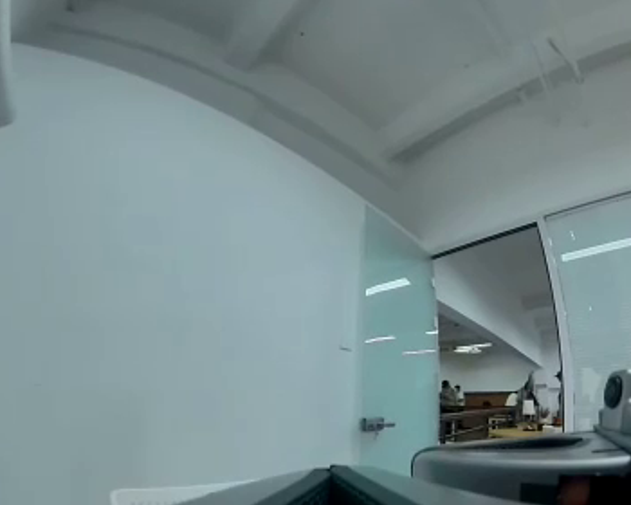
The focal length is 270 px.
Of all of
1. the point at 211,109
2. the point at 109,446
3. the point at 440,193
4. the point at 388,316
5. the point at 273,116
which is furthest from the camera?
the point at 440,193

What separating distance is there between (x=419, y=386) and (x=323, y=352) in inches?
32.81

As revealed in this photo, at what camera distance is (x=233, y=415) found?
36.18 inches

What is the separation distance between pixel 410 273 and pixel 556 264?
1015mm

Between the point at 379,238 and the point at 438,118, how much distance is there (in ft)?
4.169

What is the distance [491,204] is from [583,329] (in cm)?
117.1

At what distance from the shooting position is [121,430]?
26.43 inches

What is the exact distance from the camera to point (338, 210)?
1.744 m

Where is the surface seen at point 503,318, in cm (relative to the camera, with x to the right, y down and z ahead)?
(319.7, 95.3, 393.8)

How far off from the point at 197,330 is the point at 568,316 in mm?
2042

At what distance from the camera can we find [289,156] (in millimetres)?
1631

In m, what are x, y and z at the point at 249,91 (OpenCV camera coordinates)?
(-0.444, -1.123, 1.837)

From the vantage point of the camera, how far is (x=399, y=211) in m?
2.670

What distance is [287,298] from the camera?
4.208 ft

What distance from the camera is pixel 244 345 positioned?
3.505ft

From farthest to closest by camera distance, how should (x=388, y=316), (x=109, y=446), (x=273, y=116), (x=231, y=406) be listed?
(x=273, y=116) → (x=388, y=316) → (x=231, y=406) → (x=109, y=446)

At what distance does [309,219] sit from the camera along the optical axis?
1.557m

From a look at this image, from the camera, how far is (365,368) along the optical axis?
4.503ft

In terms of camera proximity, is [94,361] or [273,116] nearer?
[94,361]

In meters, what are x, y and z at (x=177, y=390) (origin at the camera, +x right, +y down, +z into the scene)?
(-0.513, 0.472, 0.841)

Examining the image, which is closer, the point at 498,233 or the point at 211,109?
the point at 211,109

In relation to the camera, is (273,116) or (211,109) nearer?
(211,109)

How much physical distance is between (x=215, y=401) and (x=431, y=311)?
5.546ft
